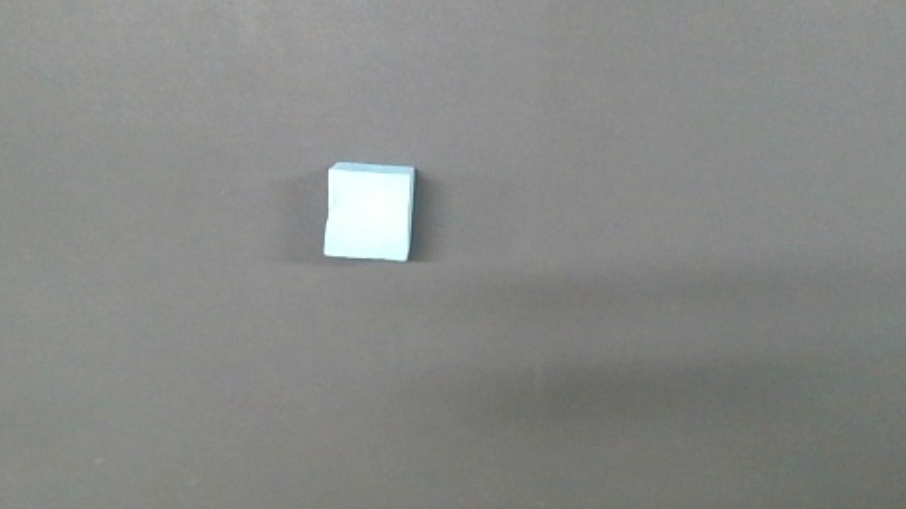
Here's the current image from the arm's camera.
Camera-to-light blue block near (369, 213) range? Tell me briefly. Looks like 502 mm.
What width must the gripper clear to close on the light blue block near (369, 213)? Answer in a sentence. It measures about 60 mm.
